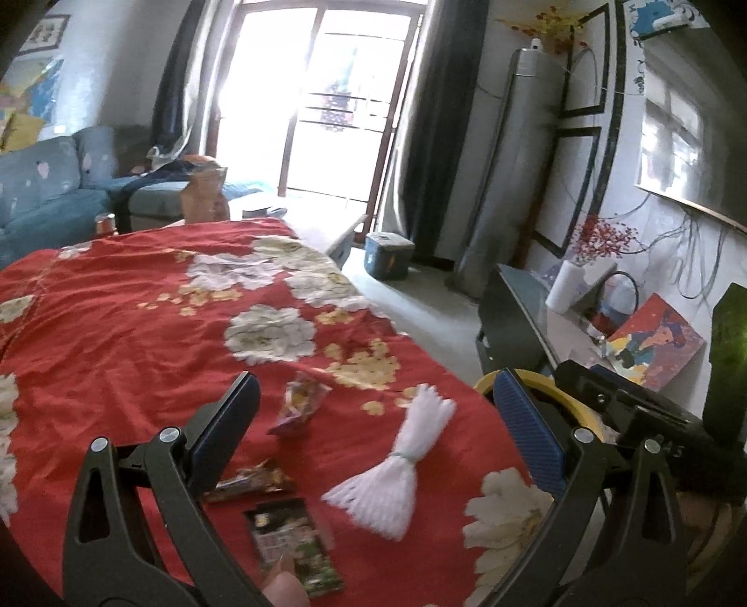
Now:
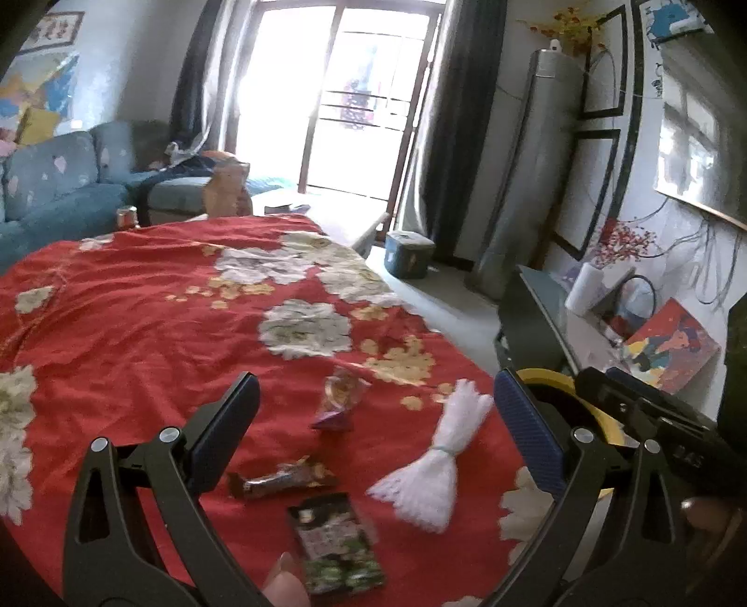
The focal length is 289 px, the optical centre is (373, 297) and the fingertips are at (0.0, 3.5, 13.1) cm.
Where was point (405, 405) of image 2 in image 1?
[366, 410]
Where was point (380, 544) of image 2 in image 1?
[336, 549]
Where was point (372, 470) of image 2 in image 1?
[330, 476]
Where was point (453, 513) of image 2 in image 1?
[411, 520]
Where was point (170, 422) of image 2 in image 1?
[140, 427]
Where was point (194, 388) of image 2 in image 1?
[162, 394]
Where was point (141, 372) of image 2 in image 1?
[113, 379]
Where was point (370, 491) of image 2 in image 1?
[325, 497]
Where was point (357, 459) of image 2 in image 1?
[315, 464]
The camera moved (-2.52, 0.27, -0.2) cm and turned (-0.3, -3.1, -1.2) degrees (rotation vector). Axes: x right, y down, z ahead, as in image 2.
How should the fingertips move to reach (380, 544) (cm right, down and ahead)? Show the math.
Same point in image 1: (336, 549)
Lens distortion: too large to triangulate
Estimated depth ~ 14.3 cm
Right of the camera ~ 0.5 cm
Down from the camera ~ 16.9 cm
From the fingertips = (right, down, depth) - fingertips = (0.5, 16.9, 14.3) - (0.0, 3.5, 13.1) = (0.5, 13.4, 1.2) cm
Between the fingers? no
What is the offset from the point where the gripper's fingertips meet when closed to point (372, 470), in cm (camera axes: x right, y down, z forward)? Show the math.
Same point in image 1: (330, 476)
Lens distortion: too large to triangulate
Estimated depth ~ 20.0 cm
Right of the camera ~ 0.0 cm
Down from the camera ~ 13.8 cm
From the fingertips = (right, down, depth) - fingertips = (0.0, 13.8, 20.0) - (0.0, 3.5, 13.1) = (0.0, 10.3, 6.9) cm
Between the fingers? no
